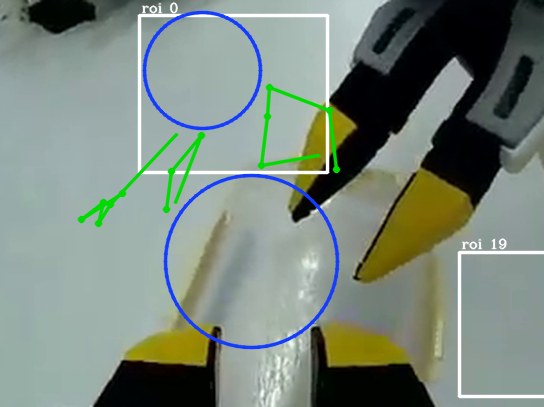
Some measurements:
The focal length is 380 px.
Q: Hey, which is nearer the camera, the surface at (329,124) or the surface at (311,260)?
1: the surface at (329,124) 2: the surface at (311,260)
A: 1
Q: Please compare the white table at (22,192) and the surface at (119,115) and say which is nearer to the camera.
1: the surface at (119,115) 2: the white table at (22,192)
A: 2
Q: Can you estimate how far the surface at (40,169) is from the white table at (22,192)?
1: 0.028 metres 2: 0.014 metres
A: 1
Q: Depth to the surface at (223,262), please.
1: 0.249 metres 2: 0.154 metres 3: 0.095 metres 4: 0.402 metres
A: 1
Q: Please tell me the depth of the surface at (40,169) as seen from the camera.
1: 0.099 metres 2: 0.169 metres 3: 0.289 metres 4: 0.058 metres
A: 3
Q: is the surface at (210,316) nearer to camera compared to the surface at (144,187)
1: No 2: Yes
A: 2
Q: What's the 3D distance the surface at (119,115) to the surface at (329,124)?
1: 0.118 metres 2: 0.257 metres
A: 2
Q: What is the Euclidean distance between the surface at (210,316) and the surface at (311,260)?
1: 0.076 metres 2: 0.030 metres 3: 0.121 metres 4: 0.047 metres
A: 1
